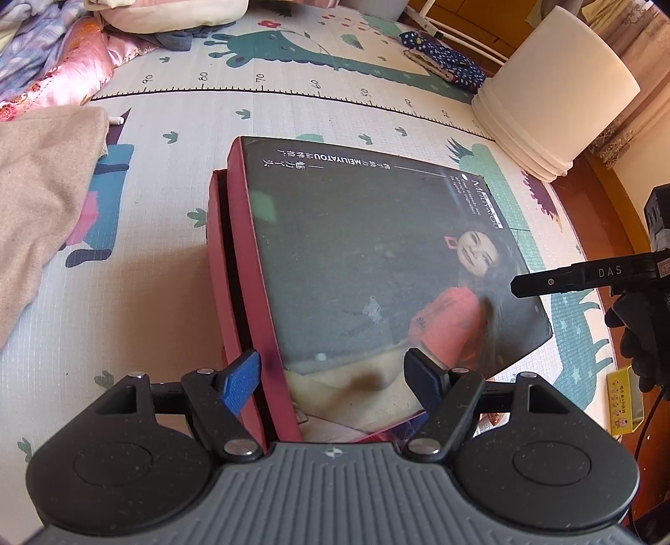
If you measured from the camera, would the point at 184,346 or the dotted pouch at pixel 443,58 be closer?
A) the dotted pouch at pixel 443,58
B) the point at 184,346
B)

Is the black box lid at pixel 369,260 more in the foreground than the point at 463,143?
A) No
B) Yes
B)

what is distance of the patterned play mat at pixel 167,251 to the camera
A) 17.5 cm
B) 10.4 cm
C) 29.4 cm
C)

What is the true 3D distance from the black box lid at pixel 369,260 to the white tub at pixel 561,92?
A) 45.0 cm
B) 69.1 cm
B)

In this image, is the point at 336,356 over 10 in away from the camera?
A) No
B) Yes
A)

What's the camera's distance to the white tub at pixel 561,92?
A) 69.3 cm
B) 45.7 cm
B)

